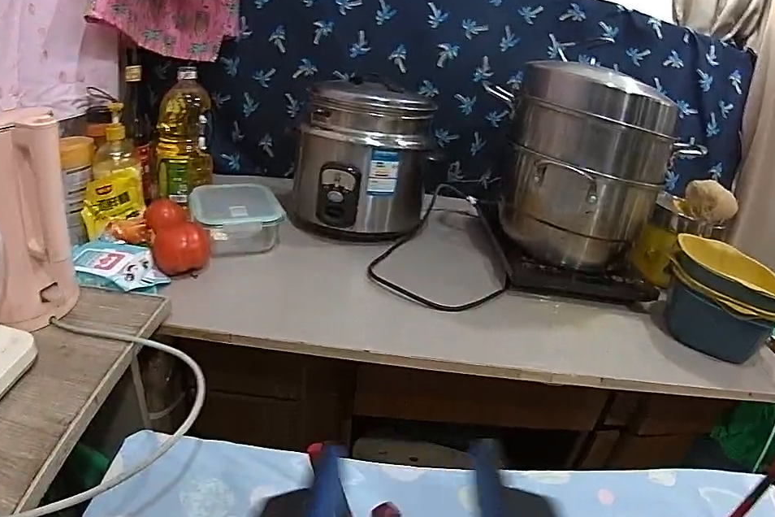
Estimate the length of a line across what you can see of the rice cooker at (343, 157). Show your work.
Real size ≈ 21.9 cm
Opposite edges: (298, 153), (426, 166)
Size in pixels = √((426 − 298)² + (166 − 153)²) = 129 px
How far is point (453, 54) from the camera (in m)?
0.932
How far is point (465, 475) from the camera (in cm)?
48.0
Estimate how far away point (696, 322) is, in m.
0.698
